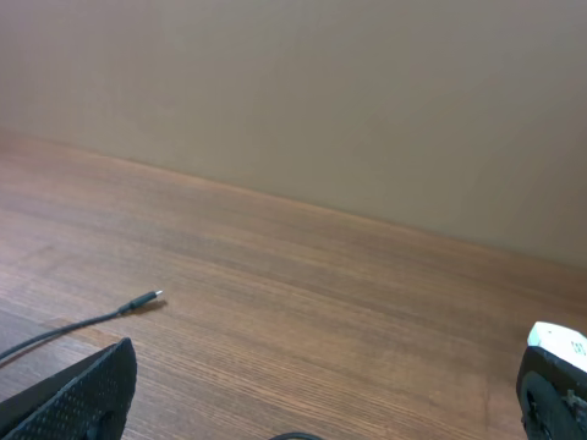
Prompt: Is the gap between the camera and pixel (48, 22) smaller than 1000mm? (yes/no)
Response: yes

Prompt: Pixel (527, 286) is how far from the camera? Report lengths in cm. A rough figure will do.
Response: 49cm

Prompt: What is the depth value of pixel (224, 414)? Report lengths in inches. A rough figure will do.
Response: 11in

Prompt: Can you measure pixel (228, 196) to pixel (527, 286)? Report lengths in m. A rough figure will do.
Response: 0.45m

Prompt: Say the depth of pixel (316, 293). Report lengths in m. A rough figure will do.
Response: 0.44m

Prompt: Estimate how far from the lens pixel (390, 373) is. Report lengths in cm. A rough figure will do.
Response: 34cm

